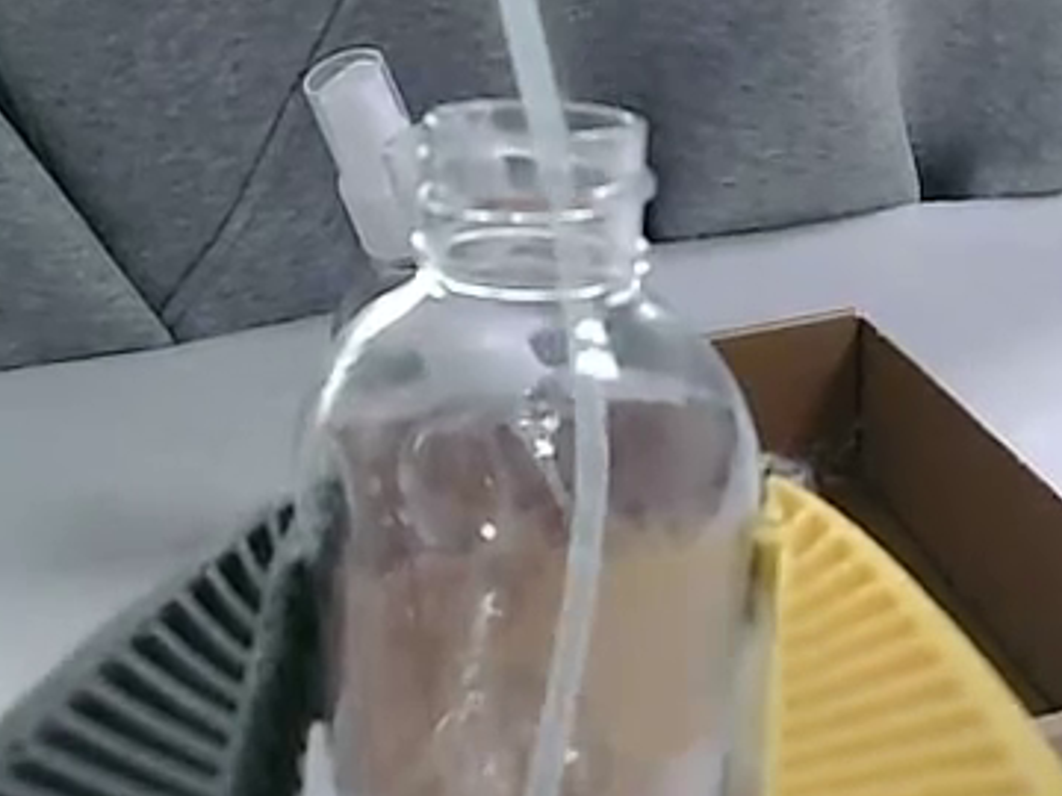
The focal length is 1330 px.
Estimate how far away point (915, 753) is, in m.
0.088
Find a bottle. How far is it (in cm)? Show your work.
Location: (443, 431)
Edges: (337, 521), (753, 521)
Apparent size = 753 - 337 = 416 px
True size ≈ 3.3 cm
Distance = focal length × true size / apparent size = 1330 × 3.3 / 416 = 10.6 cm
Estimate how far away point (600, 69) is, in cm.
43.5
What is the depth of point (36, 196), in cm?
41.6
